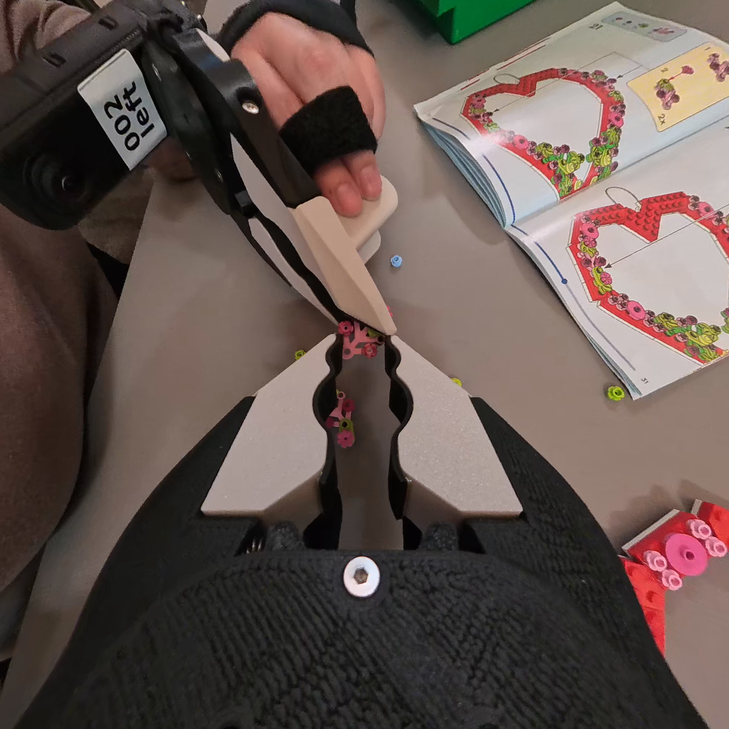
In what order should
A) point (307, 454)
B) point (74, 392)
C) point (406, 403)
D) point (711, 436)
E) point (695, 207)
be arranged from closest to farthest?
1. point (307, 454)
2. point (406, 403)
3. point (711, 436)
4. point (695, 207)
5. point (74, 392)

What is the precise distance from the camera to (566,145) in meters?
0.188

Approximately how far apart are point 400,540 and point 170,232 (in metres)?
0.277

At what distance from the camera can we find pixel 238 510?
64 mm

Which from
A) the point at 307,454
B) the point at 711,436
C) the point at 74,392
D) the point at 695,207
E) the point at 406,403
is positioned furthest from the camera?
the point at 74,392

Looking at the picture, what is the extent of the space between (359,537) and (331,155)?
0.188 meters

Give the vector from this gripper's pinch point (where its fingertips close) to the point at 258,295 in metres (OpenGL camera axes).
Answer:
(-0.075, 0.035, -0.064)

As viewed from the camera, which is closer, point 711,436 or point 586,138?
point 711,436

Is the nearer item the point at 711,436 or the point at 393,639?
the point at 393,639

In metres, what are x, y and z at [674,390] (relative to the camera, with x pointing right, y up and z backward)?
(0.163, -0.014, -0.161)

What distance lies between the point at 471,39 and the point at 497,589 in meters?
0.361

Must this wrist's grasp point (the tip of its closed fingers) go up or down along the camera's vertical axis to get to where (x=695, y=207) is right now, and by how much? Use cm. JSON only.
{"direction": "up", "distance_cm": 7.7}

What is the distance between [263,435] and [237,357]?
141mm

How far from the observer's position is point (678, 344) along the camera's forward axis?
16.4 cm

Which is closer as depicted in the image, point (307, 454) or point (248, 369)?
point (307, 454)

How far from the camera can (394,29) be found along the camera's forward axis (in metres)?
0.262

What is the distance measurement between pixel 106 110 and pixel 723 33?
1.251 ft

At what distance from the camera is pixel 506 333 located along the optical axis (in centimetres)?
18.3

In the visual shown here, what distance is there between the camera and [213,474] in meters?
0.072

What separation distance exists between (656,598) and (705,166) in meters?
0.234

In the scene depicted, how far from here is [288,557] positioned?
0.052 metres

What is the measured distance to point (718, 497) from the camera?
0.147 meters

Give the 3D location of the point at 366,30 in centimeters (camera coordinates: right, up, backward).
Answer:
(0.2, 29.1, -26.7)

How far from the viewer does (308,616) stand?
46 mm

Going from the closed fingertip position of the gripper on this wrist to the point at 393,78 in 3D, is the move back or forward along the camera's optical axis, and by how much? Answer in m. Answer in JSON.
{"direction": "forward", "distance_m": 0.095}

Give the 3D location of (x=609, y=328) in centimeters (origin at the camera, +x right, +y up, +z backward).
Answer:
(13.7, 2.0, -17.1)

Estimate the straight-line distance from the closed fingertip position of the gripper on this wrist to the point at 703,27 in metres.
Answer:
0.326
